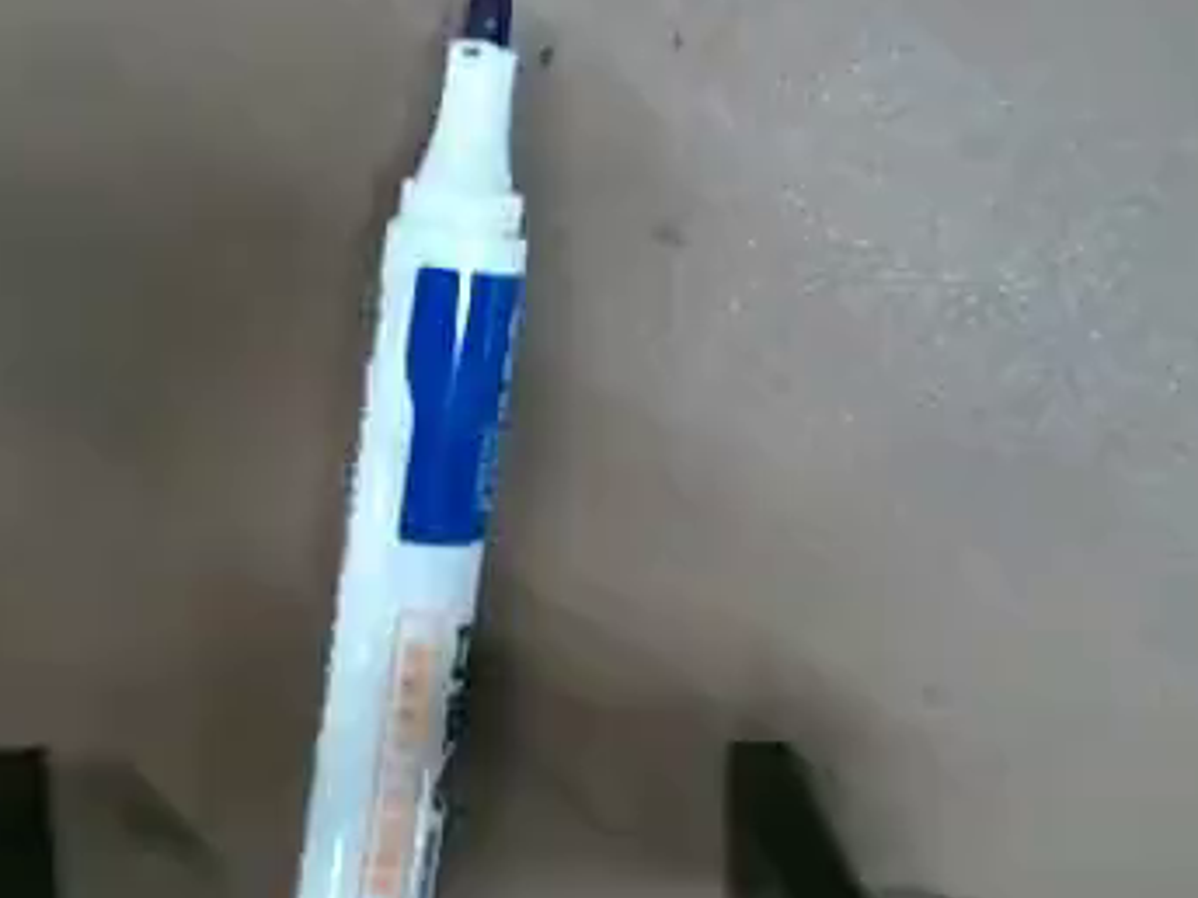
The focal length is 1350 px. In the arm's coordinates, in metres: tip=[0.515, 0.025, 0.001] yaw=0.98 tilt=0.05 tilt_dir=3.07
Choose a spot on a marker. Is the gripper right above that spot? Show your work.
Marker: at (416, 610)
Where the gripper would land: (400, 774)
Gap right in the image ≈ 0.003 m
Gap up in the image ≈ 0.024 m
Image right, in the arm's axes = (cos(yaw), sin(yaw)) = (cos(0.98), sin(0.98)) = (0.557, 0.830)
Image up, in the arm's axes = (-sin(yaw), cos(yaw)) = (-0.830, 0.557)
Move = gap right × image right + gap up × image up = 0.003 × (0.557, 0.830) + 0.024 × (-0.830, 0.557) = (-0.018, 0.016) m
Goal = tip + move = (0.515, 0.025) + (-0.018, 0.016) = (0.497, 0.041) m
Distance to move = √((-0.018)² + 0.016²) = 0.024 m
Lined up (within 0.02 m)? 0.024 ≥ 0.02, so no
